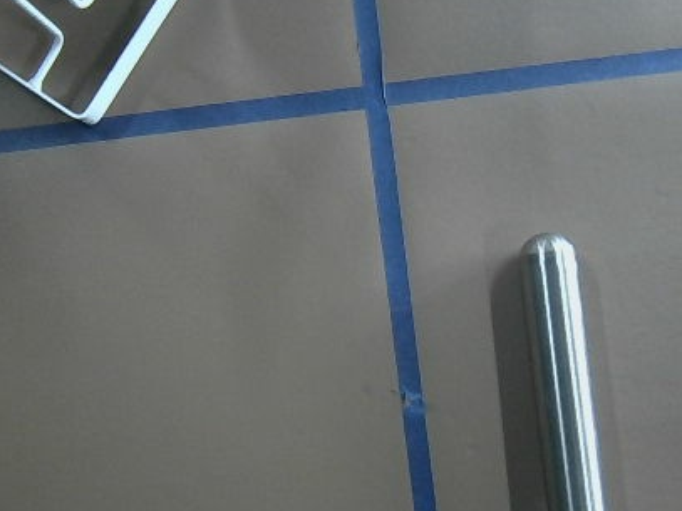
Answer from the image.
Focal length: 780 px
distance between the steel rod at pixel x=573, y=446 and the point at x=490, y=257	0.09 m
the steel rod at pixel x=573, y=446 depth estimate	0.32 m
distance from camera to the point at x=42, y=99	0.35 m
viewer distance to the point at x=463, y=44	0.34 m
distance from camera to the point at x=491, y=384	0.34 m
camera-to-point at x=568, y=309 distance	0.32 m
